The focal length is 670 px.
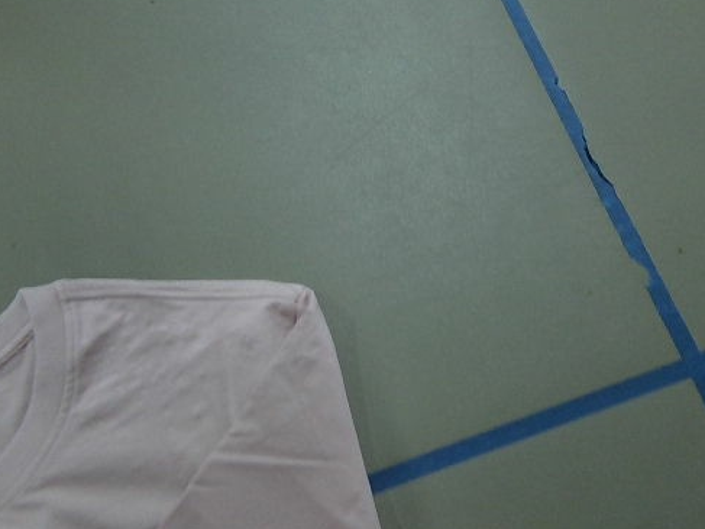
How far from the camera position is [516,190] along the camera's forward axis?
1.231 feet

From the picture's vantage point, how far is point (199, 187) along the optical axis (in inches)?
15.25

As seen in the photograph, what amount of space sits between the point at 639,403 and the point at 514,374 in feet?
0.204

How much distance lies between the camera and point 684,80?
0.392 meters

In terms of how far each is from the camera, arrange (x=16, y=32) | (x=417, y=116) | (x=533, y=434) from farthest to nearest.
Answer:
(x=16, y=32), (x=417, y=116), (x=533, y=434)

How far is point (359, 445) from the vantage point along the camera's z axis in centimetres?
33.4

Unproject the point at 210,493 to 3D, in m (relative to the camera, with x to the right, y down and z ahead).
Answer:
(-0.069, 0.112, 0.329)

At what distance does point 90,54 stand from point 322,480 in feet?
0.974

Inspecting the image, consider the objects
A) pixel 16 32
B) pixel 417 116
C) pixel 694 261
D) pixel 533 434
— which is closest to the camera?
pixel 533 434

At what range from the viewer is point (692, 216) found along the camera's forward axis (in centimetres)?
36.3

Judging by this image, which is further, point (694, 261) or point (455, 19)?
point (455, 19)

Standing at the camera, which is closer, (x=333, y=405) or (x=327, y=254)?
(x=333, y=405)

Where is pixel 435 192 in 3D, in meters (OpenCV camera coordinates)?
(0.047, -0.041, 0.378)

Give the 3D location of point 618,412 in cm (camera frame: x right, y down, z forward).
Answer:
(13.3, 7.4, 33.1)

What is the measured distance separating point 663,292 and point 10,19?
1.414ft

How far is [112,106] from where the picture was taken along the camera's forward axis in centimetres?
40.9

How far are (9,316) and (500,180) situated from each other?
0.922 ft

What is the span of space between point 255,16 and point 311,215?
14.3 centimetres

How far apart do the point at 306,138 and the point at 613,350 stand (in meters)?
0.206

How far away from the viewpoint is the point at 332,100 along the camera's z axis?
40.2cm

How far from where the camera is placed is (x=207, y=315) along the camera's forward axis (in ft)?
1.181

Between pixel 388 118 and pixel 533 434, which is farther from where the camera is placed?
pixel 388 118

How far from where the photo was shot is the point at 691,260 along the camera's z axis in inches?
13.97
